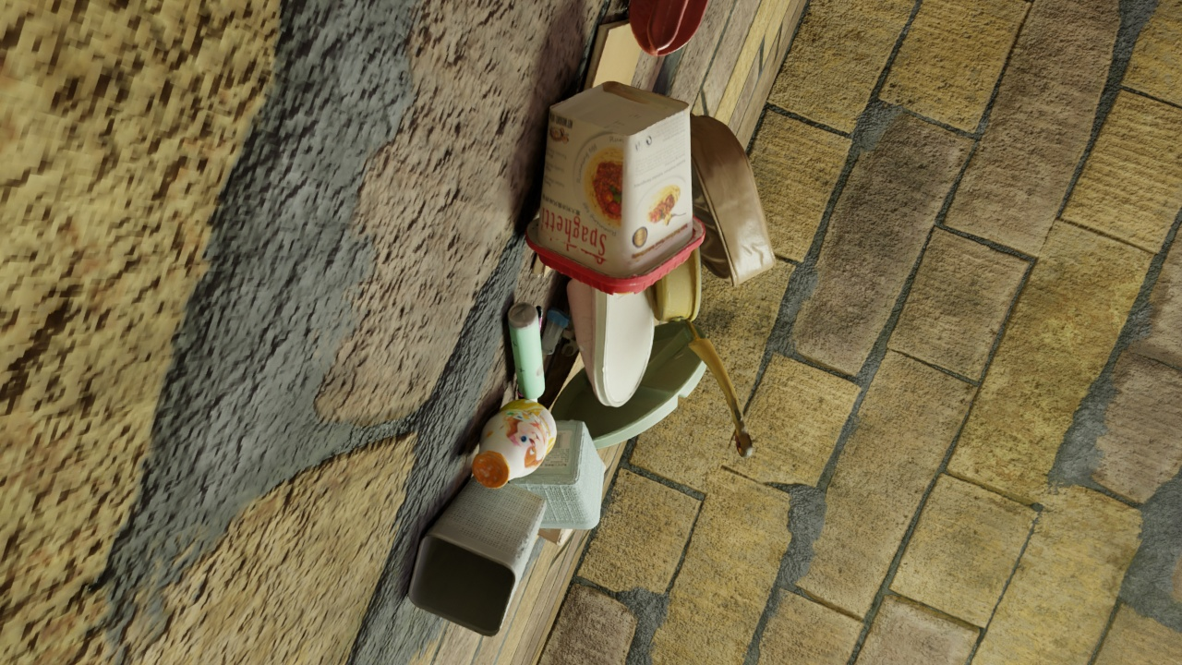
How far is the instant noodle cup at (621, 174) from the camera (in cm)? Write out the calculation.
Endpoints: (610, 81), (610, 293)
Actual span ≈ 15.8 cm
Span in the image = 293 - 81 = 212 px
Focal length ≈ 850 px
Distance from the camera = focal length × actual span / span in the image = 850 × 15.8 / 212 = 63.3 cm
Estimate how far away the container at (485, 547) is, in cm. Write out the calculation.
Endpoints: (508, 484), (450, 621)
Actual span ≈ 13.9 cm
Span in the image = √((508 - 450)² + (621 - 484)²) = 149 px
Distance from the camera = focal length × actual span / span in the image = 850 × 13.9 / 149 = 79.3 cm
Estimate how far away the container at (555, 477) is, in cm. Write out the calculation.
Endpoints: (559, 420), (559, 529)
Actual span ≈ 12.2 cm
Span in the image = 529 - 420 = 109 px
Distance from the camera = focal length × actual span / span in the image = 850 × 12.2 / 109 = 95.1 cm
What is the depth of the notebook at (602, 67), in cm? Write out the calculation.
Endpoints: (617, 21), (549, 272)
Actual span ≈ 22.8 cm
Span in the image = √((617 - 549)² + (272 - 21)²) = 260 px
Distance from the camera = focal length × actual span / span in the image = 850 × 22.8 / 260 = 74.5 cm
